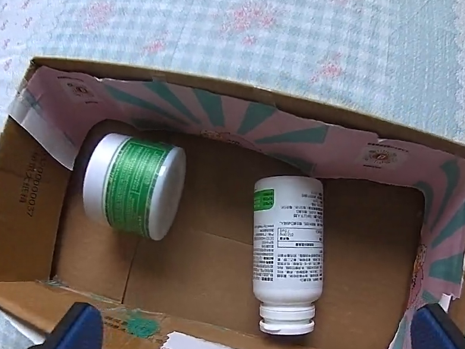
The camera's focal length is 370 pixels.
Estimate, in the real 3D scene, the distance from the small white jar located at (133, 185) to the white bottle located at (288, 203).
10.2 cm
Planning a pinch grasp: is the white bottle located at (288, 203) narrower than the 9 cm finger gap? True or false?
true
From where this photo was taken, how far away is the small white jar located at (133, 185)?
22.7 cm
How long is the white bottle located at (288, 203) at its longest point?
10.7 cm
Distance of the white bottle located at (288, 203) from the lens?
23.9 cm
